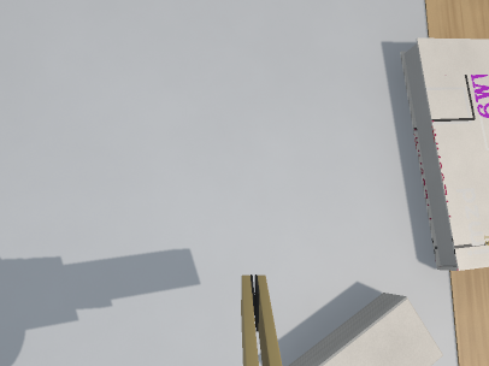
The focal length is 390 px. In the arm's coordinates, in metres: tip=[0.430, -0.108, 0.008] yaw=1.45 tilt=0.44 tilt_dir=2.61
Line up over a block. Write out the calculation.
Block: pixel (366, 359)
Going straight down, the gripper lands at: (236, 286)
Gap right in the image ~ 0.058 m
Gap up in the image ~ -0.032 m
Image right, in the arm's axes = (cos(yaw), sin(yaw)) = (cos(1.45), sin(1.45)) = (0.121, 0.993)
Image up, in the arm's axes = (-sin(yaw), cos(yaw)) = (-0.993, 0.121)
Move = gap right * image right + gap up * image up = 0.058 * (0.121, 0.993) + (-0.032) * (-0.993, 0.121) = (0.039, 0.054) m
Target = tip + move = (0.430, -0.108) + (0.039, 0.054) = (0.469, -0.054) m
Length of the move = sqrt(0.039**2 + 0.054**2) = 0.067 m
Lined up to begin with (within 0.02 m)? 0.067 >= 0.02, so no
